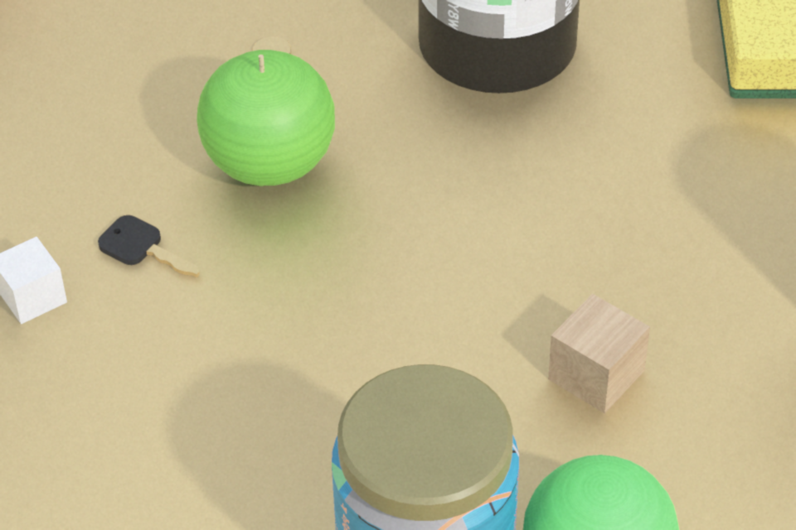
> Estimate depth: the jar seen at (425, 455). Round it. Tell me briefly.
Around 81 centimetres.
> How much distance separates the camera from the block seen at (30, 281)? Round it. Tell me briefly.
98 centimetres or so.
> How far is the block seen at (30, 281) from the jar seen at (425, 455)? Round it. Tell me briefly.
That's roughly 27 centimetres.
> Which one is closer to the lens, the surface at (94, 46) or the surface at (328, 504), in this image? Tell me briefly.
The surface at (328, 504) is nearer the lens.
> Tell me the depth offset from the surface at (469, 522) to the key seen at (139, 245). Round it. Tell me briefly.
It's 22 centimetres deeper.
